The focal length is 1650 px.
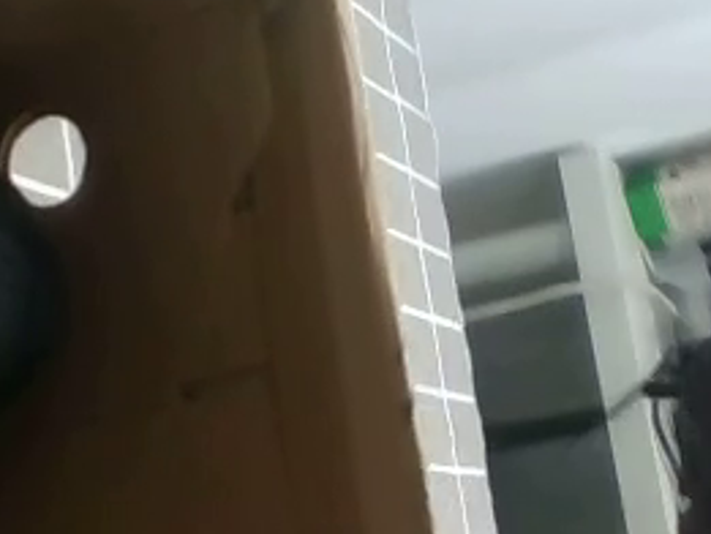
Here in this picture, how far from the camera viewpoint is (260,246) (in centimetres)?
42.1

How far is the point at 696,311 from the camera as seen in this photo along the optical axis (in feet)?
5.264

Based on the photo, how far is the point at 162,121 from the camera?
438mm

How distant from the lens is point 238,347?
1.374ft

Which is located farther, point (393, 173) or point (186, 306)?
point (393, 173)

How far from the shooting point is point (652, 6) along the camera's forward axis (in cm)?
119.4

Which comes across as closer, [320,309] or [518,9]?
[320,309]

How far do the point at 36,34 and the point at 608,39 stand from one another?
2.776 feet

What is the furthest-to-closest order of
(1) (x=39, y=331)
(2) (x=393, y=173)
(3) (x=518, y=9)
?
1. (3) (x=518, y=9)
2. (2) (x=393, y=173)
3. (1) (x=39, y=331)

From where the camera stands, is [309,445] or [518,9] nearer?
[309,445]

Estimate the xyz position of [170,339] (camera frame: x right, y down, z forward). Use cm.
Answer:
(-4.8, 1.9, 42.7)

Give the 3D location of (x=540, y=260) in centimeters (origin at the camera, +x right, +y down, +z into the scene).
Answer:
(16.4, -0.6, 146.9)

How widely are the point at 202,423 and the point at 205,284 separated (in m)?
0.036

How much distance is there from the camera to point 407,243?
845 mm

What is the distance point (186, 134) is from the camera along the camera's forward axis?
1.425 feet

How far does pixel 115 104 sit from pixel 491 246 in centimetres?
106.4

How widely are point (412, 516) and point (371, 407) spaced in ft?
0.094

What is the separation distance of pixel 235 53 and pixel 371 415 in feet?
0.337

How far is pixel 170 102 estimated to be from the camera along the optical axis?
1.437ft

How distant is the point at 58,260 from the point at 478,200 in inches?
43.17

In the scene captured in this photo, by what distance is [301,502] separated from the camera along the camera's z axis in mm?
405

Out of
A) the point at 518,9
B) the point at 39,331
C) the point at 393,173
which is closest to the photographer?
the point at 39,331

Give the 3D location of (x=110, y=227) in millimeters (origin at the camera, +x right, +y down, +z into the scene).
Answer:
(-65, -11, 440)
